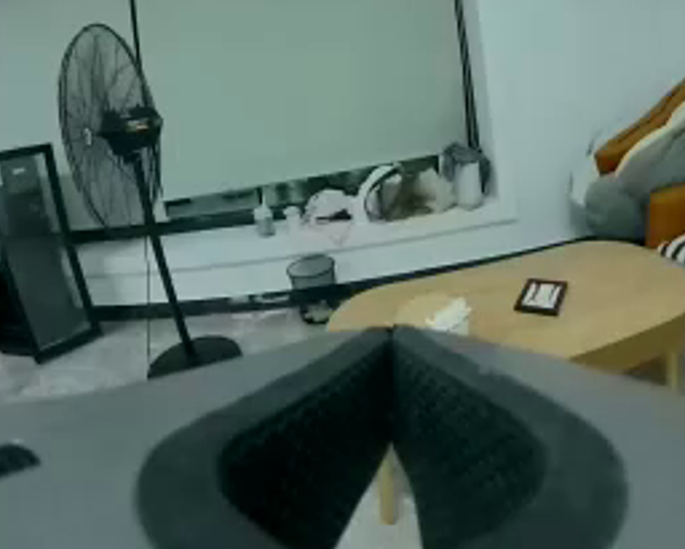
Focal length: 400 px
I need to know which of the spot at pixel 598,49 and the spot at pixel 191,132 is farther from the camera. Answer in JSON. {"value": "spot at pixel 191,132"}
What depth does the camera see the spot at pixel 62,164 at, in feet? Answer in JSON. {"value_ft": 6.8}
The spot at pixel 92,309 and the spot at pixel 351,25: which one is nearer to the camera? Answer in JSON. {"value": "spot at pixel 351,25"}
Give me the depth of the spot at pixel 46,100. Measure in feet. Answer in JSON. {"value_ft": 6.3}
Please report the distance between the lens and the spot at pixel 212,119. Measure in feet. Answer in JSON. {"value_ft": 6.4}
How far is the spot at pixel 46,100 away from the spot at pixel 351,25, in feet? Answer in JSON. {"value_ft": 5.9}
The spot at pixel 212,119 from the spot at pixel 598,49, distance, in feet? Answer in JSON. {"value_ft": 6.7}
